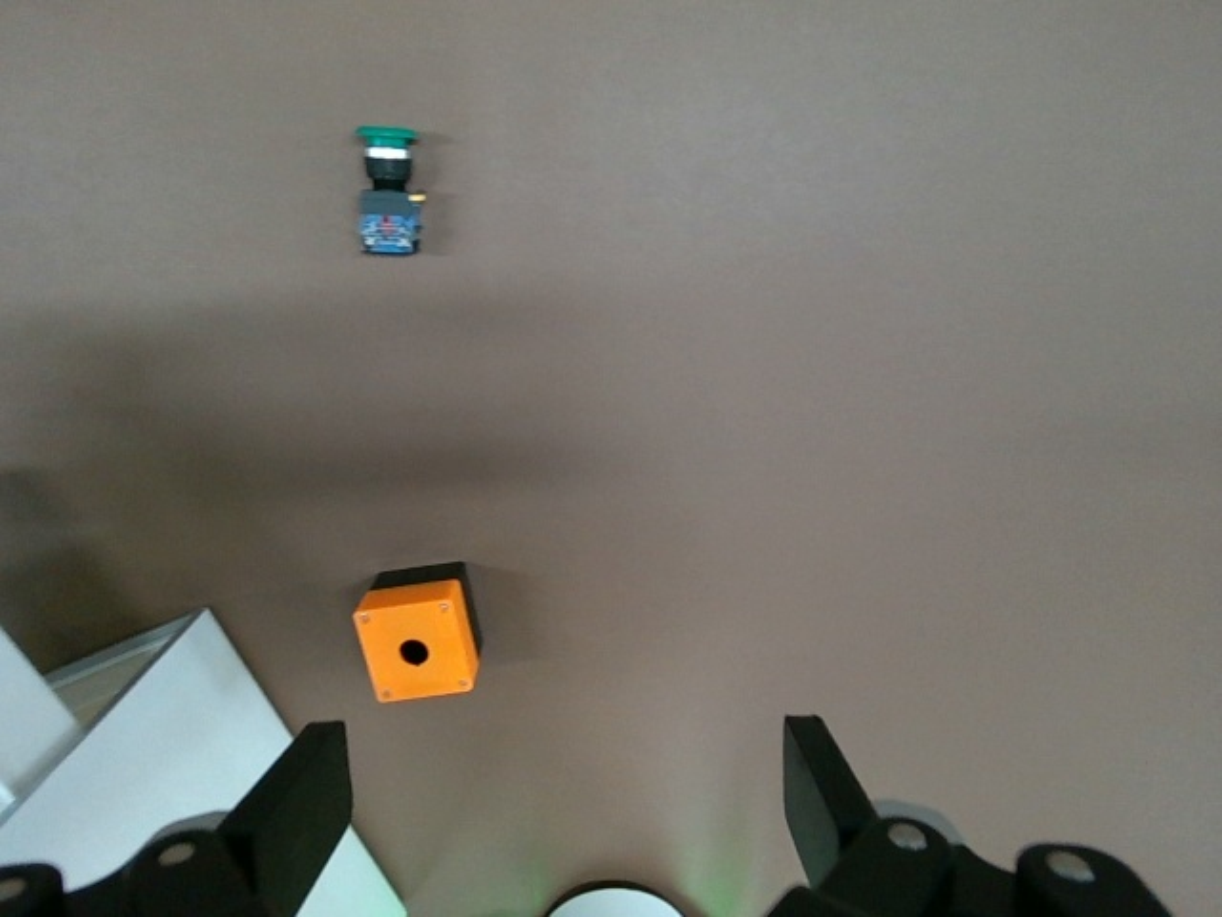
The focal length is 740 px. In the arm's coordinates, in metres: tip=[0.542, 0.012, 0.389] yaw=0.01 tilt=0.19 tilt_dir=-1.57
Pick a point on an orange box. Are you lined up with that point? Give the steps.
Orange box: at (417, 629)
Spot straight below the gripper: (594, 383)
Gap right in the image ≈ -0.131 m
Gap up in the image ≈ -0.166 m
Image right, in the arm's axes = (cos(yaw), sin(yaw)) = (cos(0.01), sin(0.01)) = (1.000, 0.010)
Image up, in the arm's axes = (-sin(yaw), cos(yaw)) = (-0.010, 1.000)
Move = gap right * image right + gap up * image up = -0.131 * (1.000, 0.010) + (-0.166) * (-0.010, 1.000) = (-0.129, -0.167) m
Target = tip + move = (0.542, 0.012) + (-0.129, -0.167) = (0.413, -0.155) m
Length of the move = sqrt((-0.129)^2 + (-0.167)^2) = 0.211 m
Lined up (within 0.02 m)? 0.211 >= 0.02, so no
